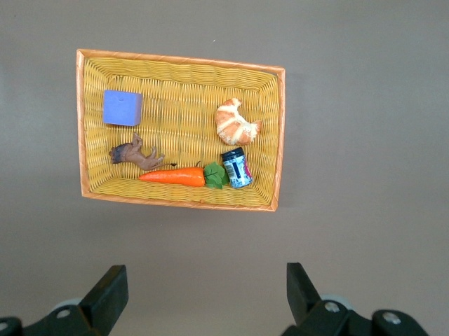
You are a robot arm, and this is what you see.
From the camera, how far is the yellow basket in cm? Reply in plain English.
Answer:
The depth of the yellow basket is 57 centimeters.
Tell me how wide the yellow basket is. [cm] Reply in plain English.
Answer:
The yellow basket has a width of 39 centimeters.
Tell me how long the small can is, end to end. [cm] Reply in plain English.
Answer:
At full length, the small can measures close to 8 centimeters.
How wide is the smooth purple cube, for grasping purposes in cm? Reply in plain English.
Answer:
Edge to edge, the smooth purple cube spans 7 centimeters.
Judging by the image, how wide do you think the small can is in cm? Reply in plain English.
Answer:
To fit around the small can, the fingers should spread 4 centimeters.
